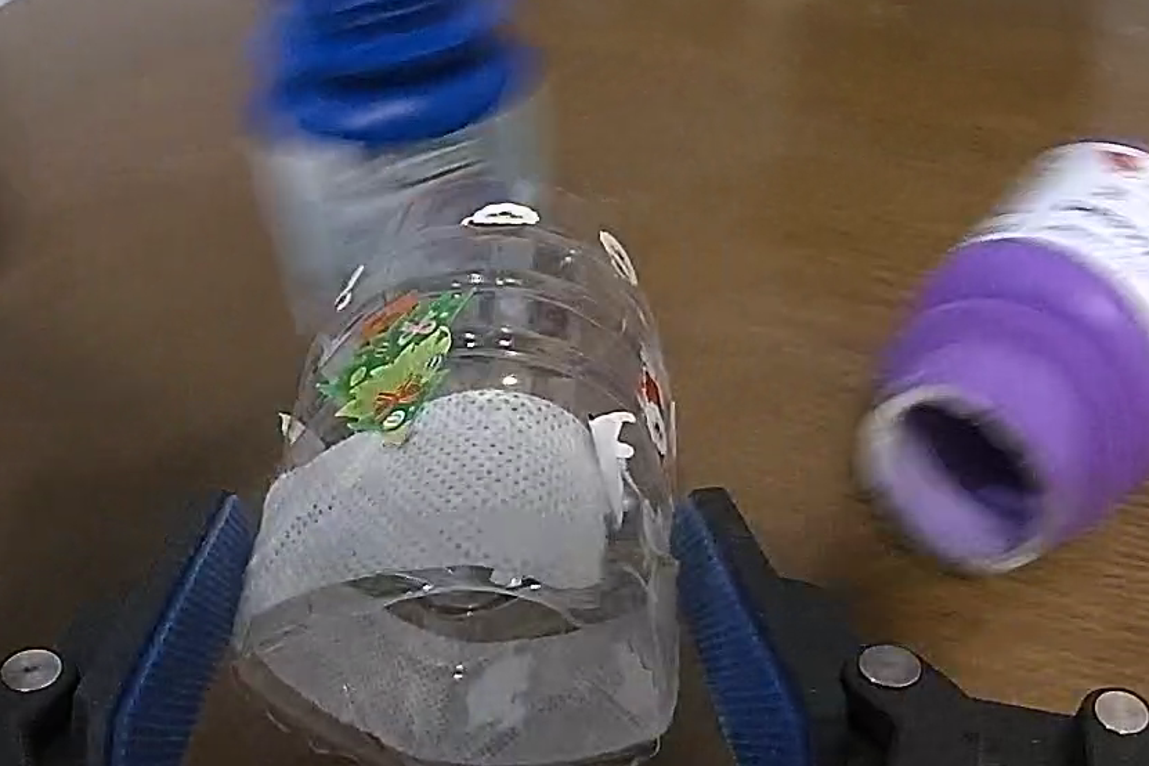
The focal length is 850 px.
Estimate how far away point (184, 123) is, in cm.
34.3
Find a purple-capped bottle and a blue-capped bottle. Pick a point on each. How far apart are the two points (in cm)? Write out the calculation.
Purple-capped bottle: pixel (1044, 365), depth ≈ 12.2 cm
Blue-capped bottle: pixel (400, 85), depth ≈ 17.1 cm
Difference across the image ≈ 12.6 cm
Depth difference = 17.1 - 12.2 = 4.9 cm
Straight-line distance = √(difference across the image² + depth difference²) = √(12.6² + 4.9²) = 13.5 cm
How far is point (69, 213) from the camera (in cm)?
30.0
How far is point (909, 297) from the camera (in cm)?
21.5
